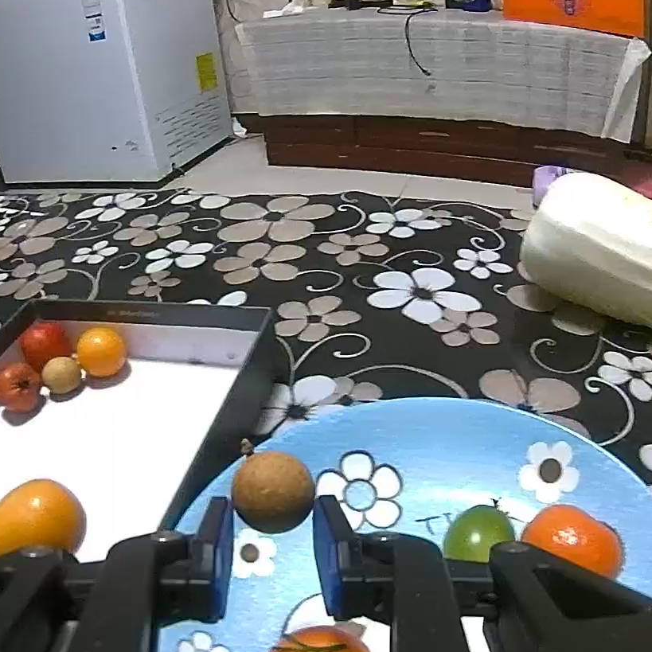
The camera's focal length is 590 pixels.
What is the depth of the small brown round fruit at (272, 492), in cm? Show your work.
Real span ≈ 2.0 cm
Endpoints: (262, 531), (283, 453)
Span in pixels = √((283 − 262)² + (531 − 453)²) = 81 px
Distance from the camera = focal length × real span ÷ span in pixels = 590 × 2.0 ÷ 81 = 14.6 cm
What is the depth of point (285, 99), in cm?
175.9
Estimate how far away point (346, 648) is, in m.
0.176
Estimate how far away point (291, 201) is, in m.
0.549
